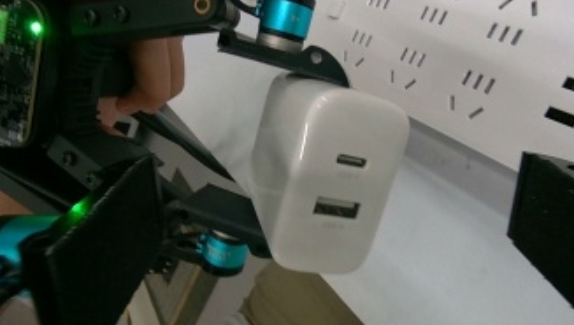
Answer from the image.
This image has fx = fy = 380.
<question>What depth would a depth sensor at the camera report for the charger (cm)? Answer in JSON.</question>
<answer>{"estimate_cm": 7.4}</answer>
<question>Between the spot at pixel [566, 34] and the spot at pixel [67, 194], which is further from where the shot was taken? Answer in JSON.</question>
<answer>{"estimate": "spot at pixel [566, 34]"}</answer>
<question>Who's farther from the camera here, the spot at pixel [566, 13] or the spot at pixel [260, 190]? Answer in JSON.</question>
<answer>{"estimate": "spot at pixel [566, 13]"}</answer>
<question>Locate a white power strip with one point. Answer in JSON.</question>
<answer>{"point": [483, 48]}</answer>
